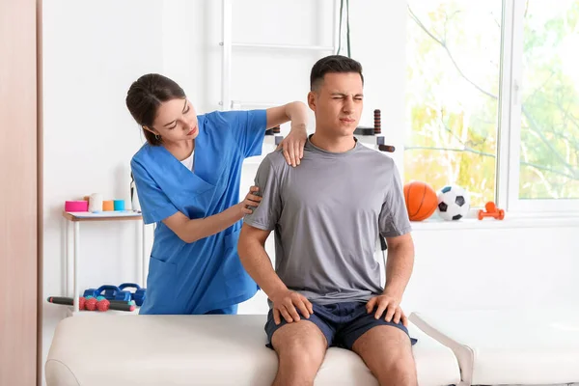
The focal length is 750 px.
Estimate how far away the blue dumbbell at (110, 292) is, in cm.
324.4
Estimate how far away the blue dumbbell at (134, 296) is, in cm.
320.1
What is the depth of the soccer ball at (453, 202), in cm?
388.9
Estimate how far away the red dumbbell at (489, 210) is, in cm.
401.6
